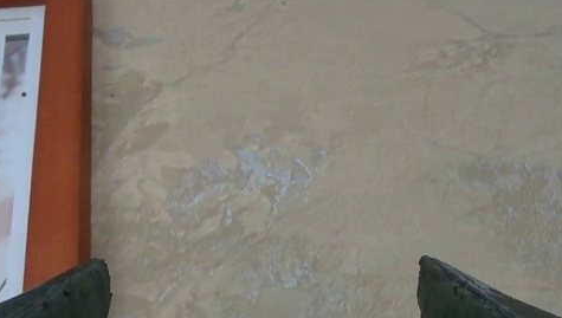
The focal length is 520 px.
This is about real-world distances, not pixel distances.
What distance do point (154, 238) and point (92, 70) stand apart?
0.11 metres

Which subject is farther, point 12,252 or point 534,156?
point 534,156

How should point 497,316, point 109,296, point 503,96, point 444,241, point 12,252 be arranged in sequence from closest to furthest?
point 497,316 < point 109,296 < point 12,252 < point 444,241 < point 503,96

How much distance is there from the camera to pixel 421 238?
23.1cm

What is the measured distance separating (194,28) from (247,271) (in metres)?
0.15

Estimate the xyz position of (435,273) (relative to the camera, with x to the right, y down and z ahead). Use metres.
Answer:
(0.040, 0.030, 0.133)

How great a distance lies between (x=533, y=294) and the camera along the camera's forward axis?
0.718 ft

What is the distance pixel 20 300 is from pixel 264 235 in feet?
0.43

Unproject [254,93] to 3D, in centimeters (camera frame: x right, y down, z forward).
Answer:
(-1.4, -3.4, 27.3)

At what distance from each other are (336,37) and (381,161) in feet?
0.29

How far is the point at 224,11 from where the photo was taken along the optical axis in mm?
307

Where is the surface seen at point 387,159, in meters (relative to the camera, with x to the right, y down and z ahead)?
(0.052, 0.000, 0.254)

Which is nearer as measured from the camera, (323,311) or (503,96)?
(323,311)

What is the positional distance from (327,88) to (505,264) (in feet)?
0.41

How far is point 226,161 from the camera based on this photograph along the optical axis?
247mm

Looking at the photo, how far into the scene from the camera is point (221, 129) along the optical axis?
258 millimetres

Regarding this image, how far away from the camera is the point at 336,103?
0.27 metres

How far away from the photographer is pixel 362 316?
209 millimetres

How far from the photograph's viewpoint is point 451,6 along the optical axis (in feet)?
1.05

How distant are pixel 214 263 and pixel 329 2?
0.590 feet

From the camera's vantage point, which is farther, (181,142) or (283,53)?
(283,53)

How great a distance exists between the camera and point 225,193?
238 millimetres

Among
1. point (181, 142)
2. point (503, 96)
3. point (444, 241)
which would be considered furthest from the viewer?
point (503, 96)
